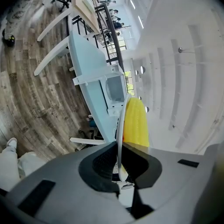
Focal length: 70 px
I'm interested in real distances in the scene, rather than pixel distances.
Query: Distance of point 76,114 relative to point 69,90?
Result: Straight line: 19 inches.
Query: distance from camera to point 68,130?
Result: Depth: 41 inches.
Query: Point 68,142 or point 74,90: which one is nearer the camera?
Result: The closer one is point 68,142.
Query: How far does point 106,88 sit from point 95,91?
Result: It comes to 7 inches.
